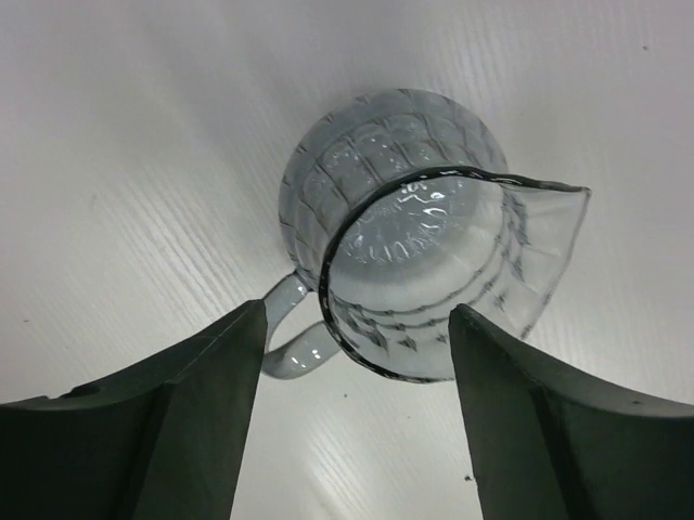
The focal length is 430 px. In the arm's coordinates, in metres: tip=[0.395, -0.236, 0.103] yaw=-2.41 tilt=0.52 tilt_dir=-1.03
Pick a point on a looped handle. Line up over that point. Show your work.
Looped handle: at (311, 347)
Going straight down, the gripper lands at: (355, 315)
Offset right in the picture: about -0.016 m
Offset up in the picture: about -0.011 m
Picture right, in the arm's axes = (cos(yaw), sin(yaw)) = (cos(-2.41), sin(-2.41)) = (-0.744, -0.668)
Picture up, in the arm's axes = (-sin(yaw), cos(yaw)) = (0.668, -0.744)
Move = offset right * picture right + offset up * picture up = -0.016 * (-0.744, -0.668) + (-0.011) * (0.668, -0.744) = (0.005, 0.019) m
Target = tip + move = (0.395, -0.236) + (0.005, 0.019) = (0.400, -0.217) m
Distance to move = sqrt(0.005^2 + 0.019^2) = 0.01965 m
Lined up before the move (within 0.02 m)? 0.01965 < 0.02, so yes
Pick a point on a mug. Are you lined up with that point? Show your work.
Mug: at (408, 222)
Going straight down, the gripper lands at: (355, 315)
Offset right in the picture: about 0.035 m
Offset up in the picture: about 0.010 m
Picture right, in the arm's axes = (cos(yaw), sin(yaw)) = (cos(-2.41), sin(-2.41)) = (-0.744, -0.668)
Picture up, in the arm's axes = (-sin(yaw), cos(yaw)) = (0.668, -0.744)
Move = offset right * picture right + offset up * picture up = 0.035 * (-0.744, -0.668) + 0.010 * (0.668, -0.744) = (-0.019, -0.031) m
Target = tip + move = (0.395, -0.236) + (-0.019, -0.031) = (0.376, -0.267) m
Distance to move = sqrt((-0.019)^2 + (-0.031)^2) = 0.036 m
Lined up (within 0.02 m)? 0.036 >= 0.02, so no
